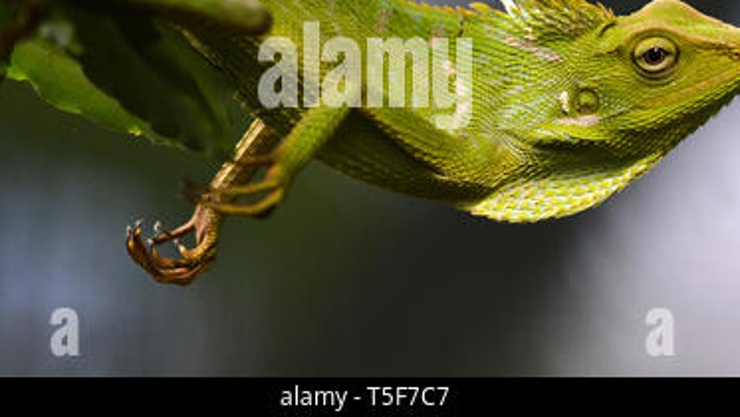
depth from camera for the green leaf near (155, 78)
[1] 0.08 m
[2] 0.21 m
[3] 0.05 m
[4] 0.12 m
[2] 0.21 m
